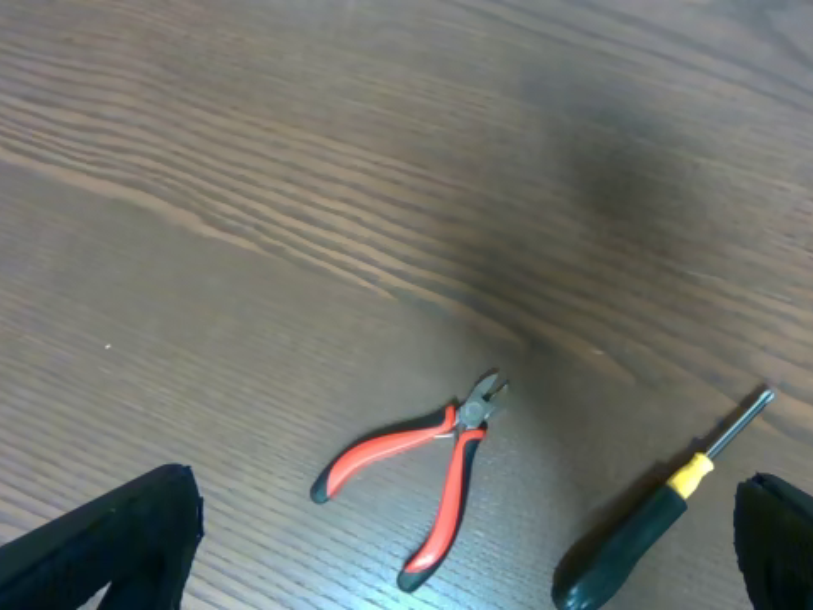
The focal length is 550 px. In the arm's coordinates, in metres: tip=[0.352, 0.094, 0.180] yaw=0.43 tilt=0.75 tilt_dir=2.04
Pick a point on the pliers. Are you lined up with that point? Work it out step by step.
Pliers: pixel (459, 421)
Where the gripper would land if lowered straight down: (477, 481)
Gap right in the picture ≈ -0.009 m
Gap up in the picture ≈ 0.029 m
Picture right, in the arm's axes = (cos(yaw), sin(yaw)) = (cos(0.43), sin(0.43)) = (0.909, 0.417)
Picture up, in the arm's axes = (-sin(yaw), cos(yaw)) = (-0.417, 0.909)
Move = gap right × picture right + gap up × picture up = -0.009 × (0.909, 0.417) + 0.029 × (-0.417, 0.909) = (-0.020, 0.023) m
Target = tip + move = (0.352, 0.094) + (-0.020, 0.023) = (0.332, 0.117) m
Length of the move = √((-0.020)² + 0.023²) = 0.030 m
Lined up (within 0.02 m)? 0.030 ≥ 0.02, so no
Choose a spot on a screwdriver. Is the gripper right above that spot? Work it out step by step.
Screwdriver: pixel (591, 578)
Where the gripper would land if lowered straight down: (477, 481)
Gap right in the picture ≈ 0.053 m
Gap up in the picture ≈ -0.042 m
Picture right, in the arm's axes = (cos(yaw), sin(yaw)) = (cos(0.43), sin(0.43)) = (0.909, 0.417)
Picture up, in the arm's axes = (-sin(yaw), cos(yaw)) = (-0.417, 0.909)
Move = gap right × picture right + gap up × picture up = 0.053 × (0.909, 0.417) + (-0.042) × (-0.417, 0.909) = (0.066, -0.016) m
Target = tip + move = (0.352, 0.094) + (0.066, -0.016) = (0.418, 0.078) m
Length of the move = √(0.066² + (-0.016)²) = 0.068 m
Lined up (within 0.02 m)? 0.068 ≥ 0.02, so no
